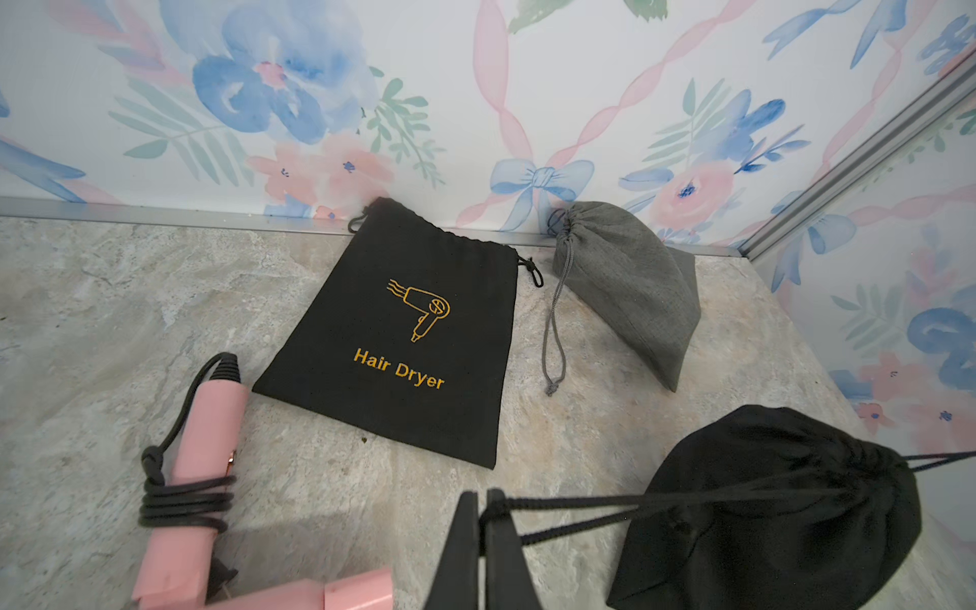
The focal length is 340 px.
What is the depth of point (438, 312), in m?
0.376
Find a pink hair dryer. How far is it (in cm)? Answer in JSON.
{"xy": [181, 573], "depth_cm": 19.2}
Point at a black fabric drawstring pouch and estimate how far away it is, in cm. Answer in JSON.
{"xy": [391, 359], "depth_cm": 33.3}
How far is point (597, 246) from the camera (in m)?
0.390
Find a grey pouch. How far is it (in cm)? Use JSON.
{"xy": [632, 278], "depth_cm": 37.9}
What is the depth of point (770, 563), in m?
0.218
